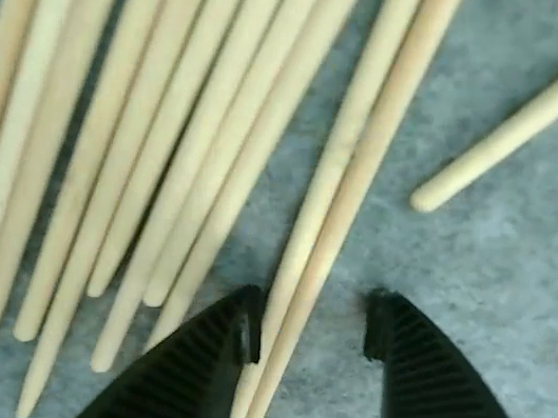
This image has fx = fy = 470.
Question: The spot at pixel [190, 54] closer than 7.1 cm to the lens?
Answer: no

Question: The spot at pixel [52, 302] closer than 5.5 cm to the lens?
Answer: no

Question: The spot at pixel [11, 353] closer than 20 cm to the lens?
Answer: yes

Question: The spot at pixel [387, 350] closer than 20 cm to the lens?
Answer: yes

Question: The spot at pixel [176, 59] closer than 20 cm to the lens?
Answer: yes

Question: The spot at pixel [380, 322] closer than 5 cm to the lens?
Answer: no

